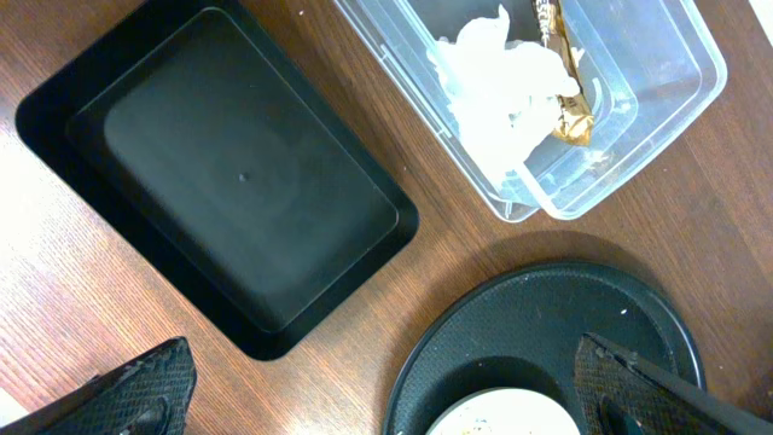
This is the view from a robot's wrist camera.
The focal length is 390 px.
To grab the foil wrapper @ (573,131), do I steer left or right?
right

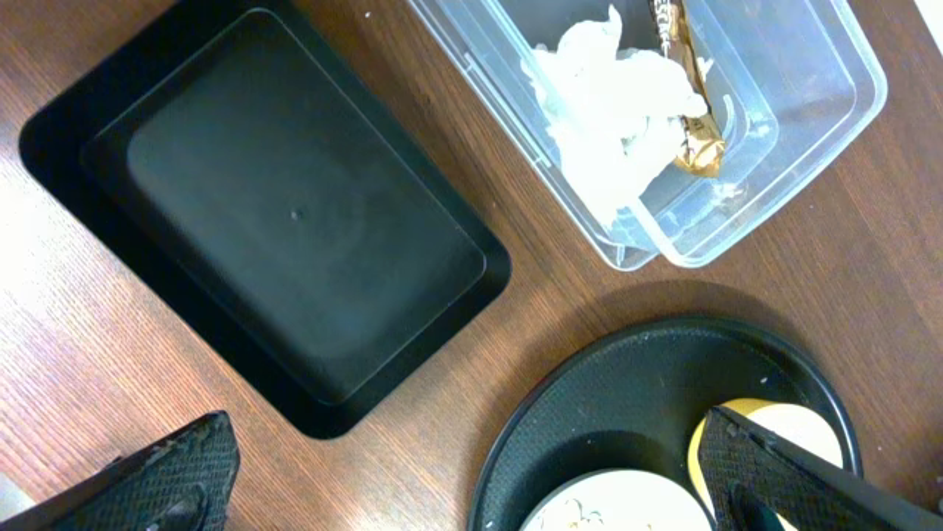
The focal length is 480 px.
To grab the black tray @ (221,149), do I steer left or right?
left

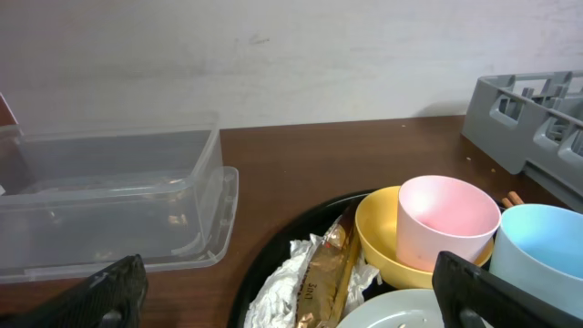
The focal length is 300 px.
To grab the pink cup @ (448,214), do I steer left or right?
right

